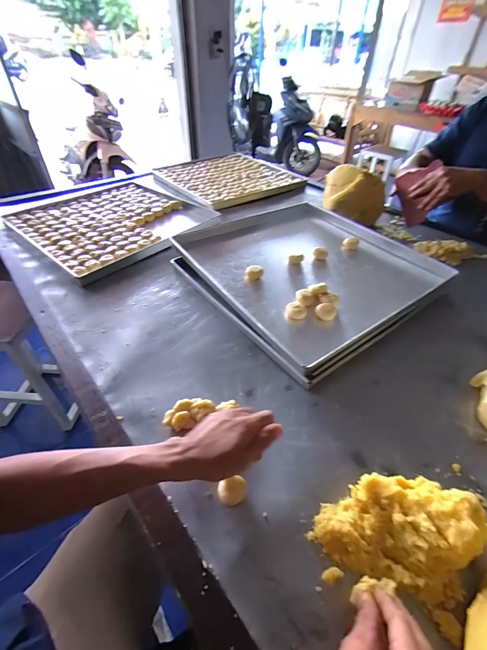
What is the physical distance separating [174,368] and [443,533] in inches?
17.63

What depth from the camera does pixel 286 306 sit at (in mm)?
628

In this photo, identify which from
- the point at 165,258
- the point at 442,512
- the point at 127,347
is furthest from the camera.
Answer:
the point at 165,258

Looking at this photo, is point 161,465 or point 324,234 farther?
point 324,234

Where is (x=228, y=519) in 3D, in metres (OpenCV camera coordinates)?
(-0.020, 0.248, 0.387)

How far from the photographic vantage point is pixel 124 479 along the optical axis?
34.5 centimetres

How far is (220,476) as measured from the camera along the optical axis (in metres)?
0.358

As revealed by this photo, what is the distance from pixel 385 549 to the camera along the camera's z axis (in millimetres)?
346

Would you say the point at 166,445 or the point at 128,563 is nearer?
the point at 166,445

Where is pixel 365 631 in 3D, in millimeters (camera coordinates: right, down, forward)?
(110, 276, 274)

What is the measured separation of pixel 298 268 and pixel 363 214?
0.439 m

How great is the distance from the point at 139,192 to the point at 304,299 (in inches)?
34.48

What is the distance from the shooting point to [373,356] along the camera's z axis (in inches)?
22.81

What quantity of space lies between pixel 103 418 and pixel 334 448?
36.2cm

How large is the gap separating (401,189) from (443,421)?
0.772 metres

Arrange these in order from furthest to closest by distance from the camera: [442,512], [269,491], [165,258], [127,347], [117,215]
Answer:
[117,215] > [165,258] > [127,347] > [269,491] > [442,512]

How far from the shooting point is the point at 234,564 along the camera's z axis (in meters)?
0.356

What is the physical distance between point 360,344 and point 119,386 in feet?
1.465

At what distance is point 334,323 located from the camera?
2.027 ft

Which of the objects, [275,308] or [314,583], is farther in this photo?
[275,308]

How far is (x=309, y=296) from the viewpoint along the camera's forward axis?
0.647 m

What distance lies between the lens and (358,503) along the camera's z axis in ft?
1.227

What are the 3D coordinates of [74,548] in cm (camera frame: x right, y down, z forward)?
(-26.0, 34.2, 46.6)
